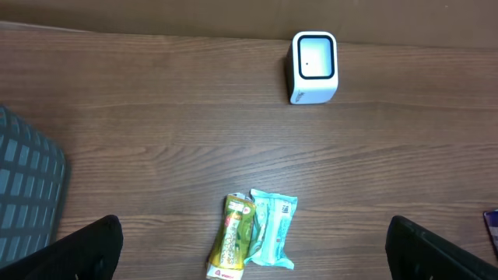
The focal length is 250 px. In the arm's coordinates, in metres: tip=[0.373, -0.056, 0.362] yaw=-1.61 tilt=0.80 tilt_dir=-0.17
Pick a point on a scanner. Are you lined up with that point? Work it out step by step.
Scanner: at (313, 68)
Going straight down, the gripper lands at: (221, 227)
Offset right in the picture ≈ 0.159 m
Offset up in the picture ≈ 0.290 m
Picture right, in the arm's axes = (cos(yaw), sin(yaw)) = (cos(-1.61), sin(-1.61)) = (-0.039, -0.999)
Picture up, in the arm's axes = (-sin(yaw), cos(yaw)) = (0.999, -0.039)
Move = offset right · picture right + offset up · picture up = 0.159 · (-0.039, -0.999) + 0.290 · (0.999, -0.039) = (0.284, -0.170) m
New position = tip + move = (0.373, -0.056) + (0.284, -0.170) = (0.657, -0.226) m
Distance to move = √(0.284² + (-0.170)²) = 0.331 m
Lined up (within 0.02 m)? 0.331 ≥ 0.02, so no
